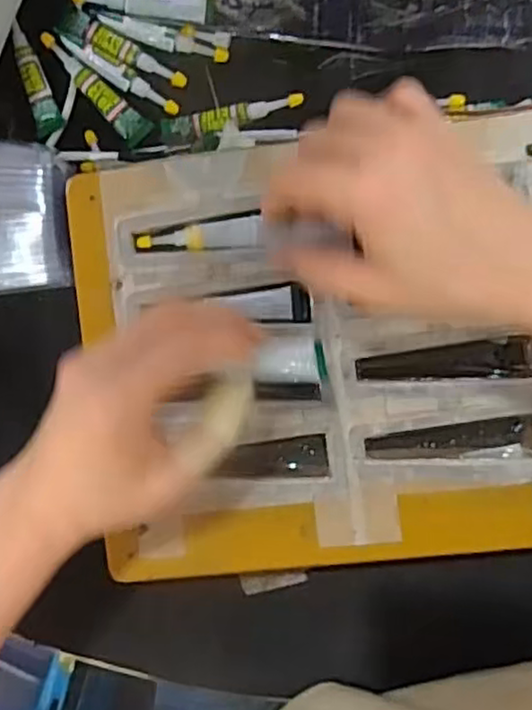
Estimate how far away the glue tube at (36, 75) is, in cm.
41.5
